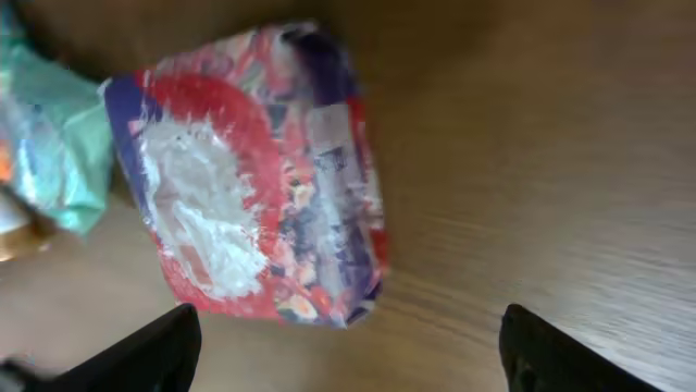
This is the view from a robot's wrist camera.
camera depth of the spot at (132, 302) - 13 inches
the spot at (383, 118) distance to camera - 7 inches
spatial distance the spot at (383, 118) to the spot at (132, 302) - 12 inches
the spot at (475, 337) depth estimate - 8 inches
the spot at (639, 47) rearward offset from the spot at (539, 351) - 2 inches
